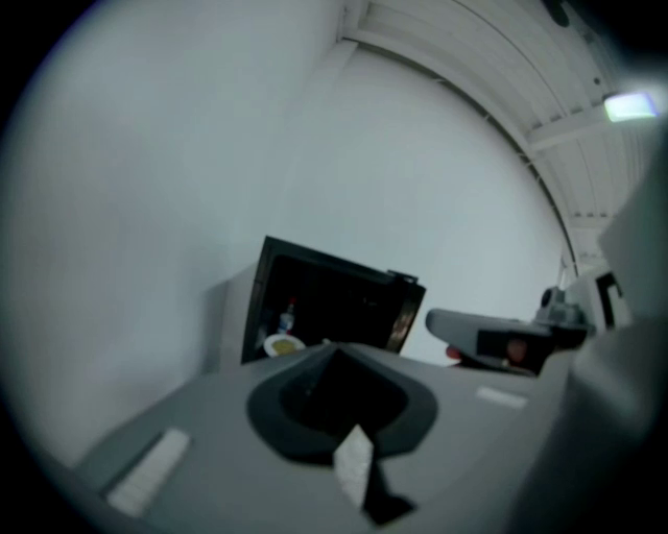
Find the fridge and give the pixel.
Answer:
(344, 297)

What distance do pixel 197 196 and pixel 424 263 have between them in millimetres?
1063

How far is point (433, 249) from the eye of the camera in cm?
83.7

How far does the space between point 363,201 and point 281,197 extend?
16.22 inches

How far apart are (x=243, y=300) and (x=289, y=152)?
2.558 ft

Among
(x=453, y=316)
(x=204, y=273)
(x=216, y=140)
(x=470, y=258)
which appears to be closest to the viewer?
(x=453, y=316)

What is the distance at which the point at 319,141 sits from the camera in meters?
0.69

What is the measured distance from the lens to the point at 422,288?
0.35 metres

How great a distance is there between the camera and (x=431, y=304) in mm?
870

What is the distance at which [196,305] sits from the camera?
0.50 m

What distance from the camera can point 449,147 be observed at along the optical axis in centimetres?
78.1

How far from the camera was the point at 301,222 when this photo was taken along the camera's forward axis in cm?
73.6

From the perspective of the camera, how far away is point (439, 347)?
885mm

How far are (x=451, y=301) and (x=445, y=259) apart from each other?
0.966ft

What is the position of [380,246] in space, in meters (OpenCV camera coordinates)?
(0.235, -0.106, 0.804)

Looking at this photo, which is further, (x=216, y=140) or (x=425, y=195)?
(x=425, y=195)

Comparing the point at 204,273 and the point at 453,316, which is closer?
the point at 453,316

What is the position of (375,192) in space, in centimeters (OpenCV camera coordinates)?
(20.7, -39.1, 76.7)
